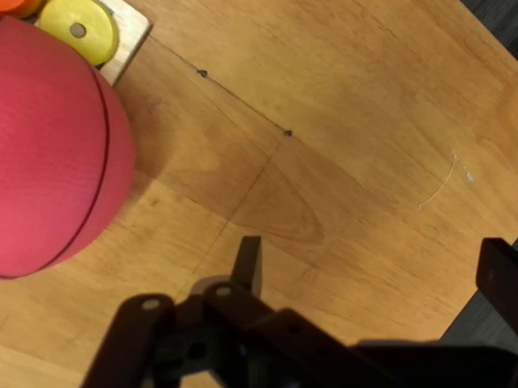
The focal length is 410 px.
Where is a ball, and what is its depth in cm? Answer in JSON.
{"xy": [38, 153], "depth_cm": 15.2}
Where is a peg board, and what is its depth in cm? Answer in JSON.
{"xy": [134, 25], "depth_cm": 22.8}
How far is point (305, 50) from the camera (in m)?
0.27
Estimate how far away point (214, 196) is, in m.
0.28
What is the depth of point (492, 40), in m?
0.30
